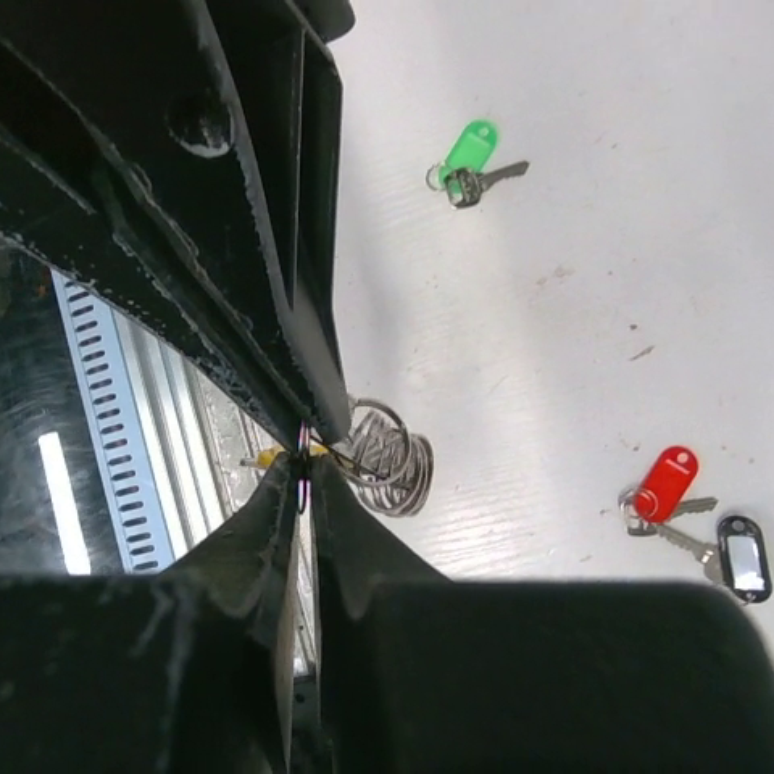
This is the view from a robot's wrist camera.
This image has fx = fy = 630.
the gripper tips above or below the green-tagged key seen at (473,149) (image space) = below
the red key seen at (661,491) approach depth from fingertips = 0.107 m
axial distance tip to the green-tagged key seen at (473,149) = 0.284 m
